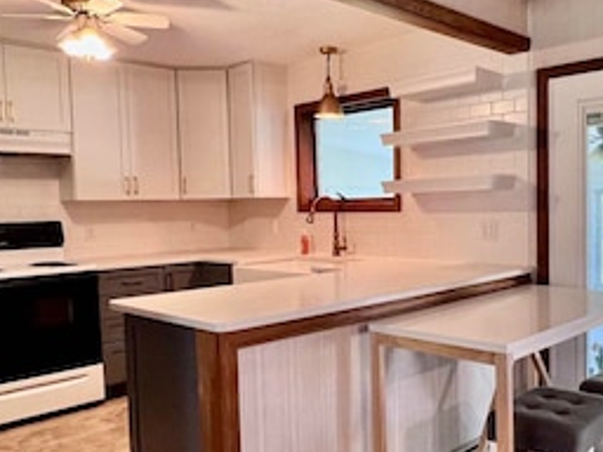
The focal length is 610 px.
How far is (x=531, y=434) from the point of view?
194 centimetres

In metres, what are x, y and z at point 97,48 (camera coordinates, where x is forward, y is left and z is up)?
(3.12, 0.93, 0.84)

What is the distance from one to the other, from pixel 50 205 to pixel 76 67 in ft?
3.35

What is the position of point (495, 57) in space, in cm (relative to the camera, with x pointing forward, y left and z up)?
(339, -114, 97)

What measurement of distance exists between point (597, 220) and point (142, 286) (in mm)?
3112

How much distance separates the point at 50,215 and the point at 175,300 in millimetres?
2735

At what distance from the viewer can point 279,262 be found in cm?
432

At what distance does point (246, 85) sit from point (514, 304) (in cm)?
292

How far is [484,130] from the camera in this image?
3.18 metres

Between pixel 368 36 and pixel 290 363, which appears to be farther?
pixel 368 36

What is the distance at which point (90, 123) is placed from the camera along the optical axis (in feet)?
15.3

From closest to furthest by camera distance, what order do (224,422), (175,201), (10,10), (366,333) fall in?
(224,422) < (366,333) < (10,10) < (175,201)

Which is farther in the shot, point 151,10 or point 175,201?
point 175,201

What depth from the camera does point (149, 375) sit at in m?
2.42

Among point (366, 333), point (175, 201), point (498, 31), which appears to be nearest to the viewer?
point (366, 333)

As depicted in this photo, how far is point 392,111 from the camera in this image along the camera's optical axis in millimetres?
4095

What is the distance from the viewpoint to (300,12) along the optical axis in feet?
11.6

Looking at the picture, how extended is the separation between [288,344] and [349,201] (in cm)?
239

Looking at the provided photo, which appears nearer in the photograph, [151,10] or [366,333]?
[366,333]

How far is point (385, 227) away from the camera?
13.5 ft

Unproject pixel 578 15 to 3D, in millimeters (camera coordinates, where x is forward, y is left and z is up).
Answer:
(3028, -1463, 1105)

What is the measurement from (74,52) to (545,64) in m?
2.41

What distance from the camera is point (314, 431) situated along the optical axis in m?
2.23
